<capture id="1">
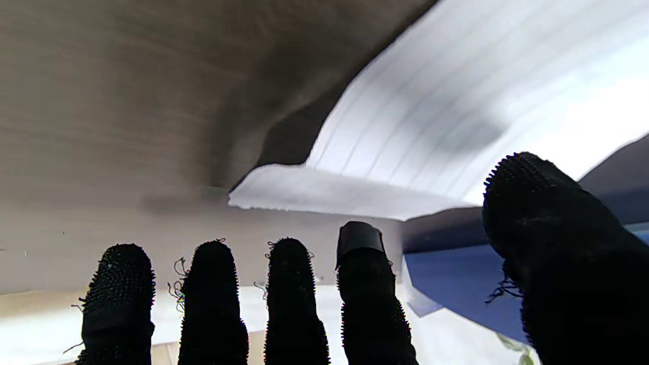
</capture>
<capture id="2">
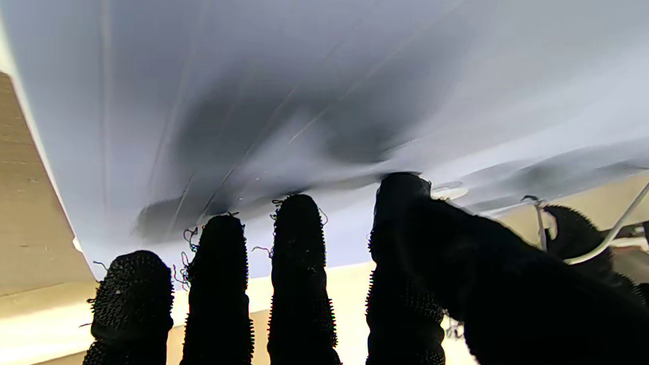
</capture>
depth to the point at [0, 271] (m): 0.272
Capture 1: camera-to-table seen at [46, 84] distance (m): 0.071
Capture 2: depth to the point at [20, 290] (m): 0.371
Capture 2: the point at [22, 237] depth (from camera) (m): 0.198
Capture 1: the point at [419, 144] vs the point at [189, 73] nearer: point at [189, 73]
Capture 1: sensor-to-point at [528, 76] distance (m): 0.087
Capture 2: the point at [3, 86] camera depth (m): 0.082
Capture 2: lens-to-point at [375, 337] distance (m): 0.113
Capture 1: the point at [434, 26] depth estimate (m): 0.069
